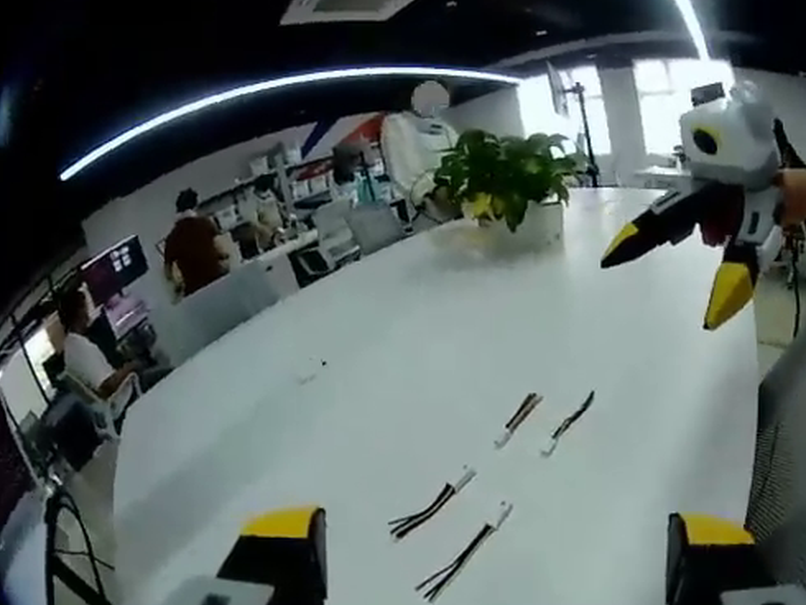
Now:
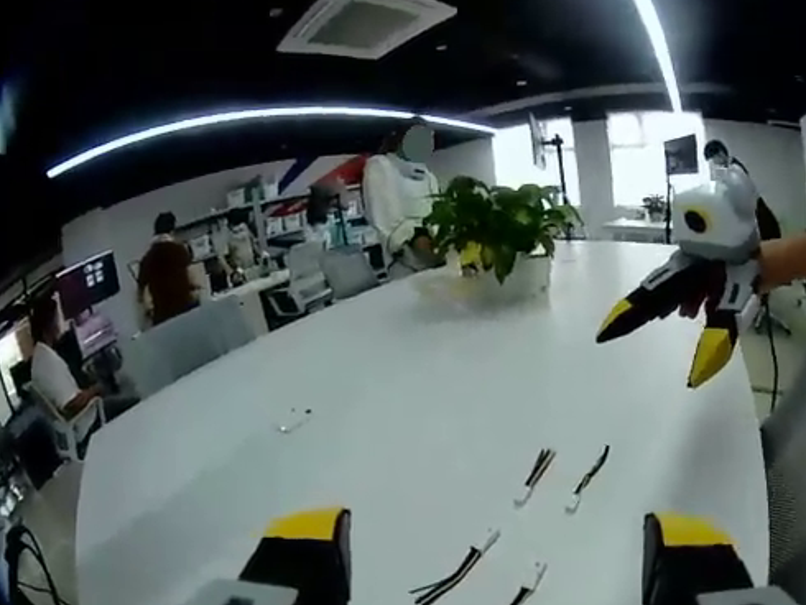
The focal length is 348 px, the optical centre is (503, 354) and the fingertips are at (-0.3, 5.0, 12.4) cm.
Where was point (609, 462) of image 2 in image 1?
[592, 408]
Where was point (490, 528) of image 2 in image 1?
[466, 466]
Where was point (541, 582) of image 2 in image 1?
[506, 521]
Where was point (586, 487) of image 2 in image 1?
[565, 431]
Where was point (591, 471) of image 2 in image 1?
[572, 416]
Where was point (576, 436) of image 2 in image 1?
[565, 381]
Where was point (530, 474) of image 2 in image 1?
[512, 417]
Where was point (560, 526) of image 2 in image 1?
[533, 469]
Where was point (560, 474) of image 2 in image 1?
[541, 418]
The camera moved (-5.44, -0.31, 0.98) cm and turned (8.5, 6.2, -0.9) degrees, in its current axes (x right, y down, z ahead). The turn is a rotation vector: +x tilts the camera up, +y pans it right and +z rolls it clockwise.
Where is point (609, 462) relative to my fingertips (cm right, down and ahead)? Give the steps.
Same point in image 1: (592, 408)
Lens distortion: too large to triangulate
Depth by eye ≈ 32.7 cm
Right of the camera ≈ 10.7 cm
Down from the camera ≈ 10.9 cm
From the fingertips = (right, down, depth) − fingertips = (10.7, 10.9, 32.7) − (-0.3, 5.0, 12.4) = (11.0, 5.9, 20.3) cm
Between the fingers? no
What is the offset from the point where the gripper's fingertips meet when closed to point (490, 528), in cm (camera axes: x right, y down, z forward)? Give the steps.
Same point in image 1: (466, 466)
Lens distortion: noticeable, but triangulation still works here
Without the rotation = (466, 466) rotated by (-8.5, -6.2, 0.9) degrees = (421, 528)
Parallax in x = 421 − 490 = -69 px
Pixels from centre = 421 − 503 = -82 px
Depth = (focal length × move right − pixels from centre × move ahead) / parallax = (348 × (-5.44) − (-82) × 0.98) / (-69) = (-1893.12 − (-80.36)) / (-69) = -1812.76 / (-69) = 26.3 cm
Right of the camera ≈ -1.1 cm
Down from the camera ≈ 14.6 cm
From the fingertips = (right, down, depth) − fingertips = (-1.1, 14.6, 26.3) − (-0.3, 5.0, 12.4) = (-0.8, 9.6, 13.9) cm
Between the fingers? no
